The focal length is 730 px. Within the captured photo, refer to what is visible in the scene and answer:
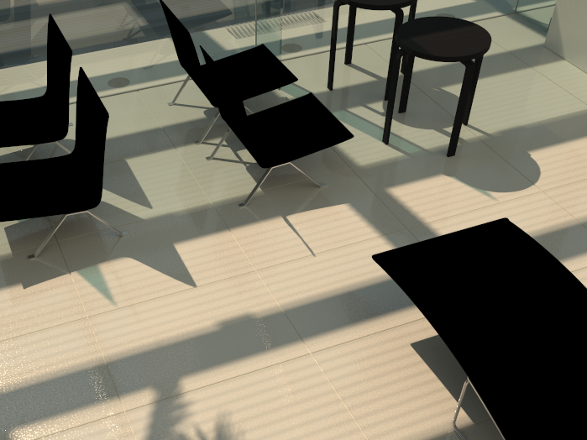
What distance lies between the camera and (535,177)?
5.81 metres

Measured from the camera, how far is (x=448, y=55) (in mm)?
5589

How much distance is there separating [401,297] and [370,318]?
0.29m

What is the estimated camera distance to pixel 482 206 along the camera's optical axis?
18.0ft

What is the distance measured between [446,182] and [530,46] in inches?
99.8

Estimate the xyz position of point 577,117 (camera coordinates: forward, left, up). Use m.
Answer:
(6.54, -2.32, 0.79)

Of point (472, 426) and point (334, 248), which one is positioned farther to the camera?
point (334, 248)

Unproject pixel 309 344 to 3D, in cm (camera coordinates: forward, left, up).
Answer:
(431, -10, -73)

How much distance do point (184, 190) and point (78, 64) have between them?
66.1 inches

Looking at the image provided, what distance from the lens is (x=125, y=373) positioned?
4064 millimetres

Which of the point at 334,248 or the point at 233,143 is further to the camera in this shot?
the point at 233,143

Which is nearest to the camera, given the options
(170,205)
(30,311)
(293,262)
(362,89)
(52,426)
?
(52,426)

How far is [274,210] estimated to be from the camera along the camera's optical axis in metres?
5.39

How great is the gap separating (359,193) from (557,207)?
4.58 ft

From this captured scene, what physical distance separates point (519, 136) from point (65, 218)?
3622 millimetres

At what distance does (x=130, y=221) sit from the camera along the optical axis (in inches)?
206

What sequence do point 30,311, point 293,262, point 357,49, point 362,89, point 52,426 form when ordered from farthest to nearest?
point 357,49
point 362,89
point 293,262
point 30,311
point 52,426

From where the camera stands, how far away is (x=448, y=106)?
6661 millimetres

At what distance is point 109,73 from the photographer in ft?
21.6

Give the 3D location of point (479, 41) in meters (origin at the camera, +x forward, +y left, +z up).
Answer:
(5.77, -1.31, 1.23)

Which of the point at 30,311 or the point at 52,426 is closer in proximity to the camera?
the point at 52,426

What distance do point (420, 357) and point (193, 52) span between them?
2901 millimetres

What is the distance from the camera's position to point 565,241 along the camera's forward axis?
5.19m
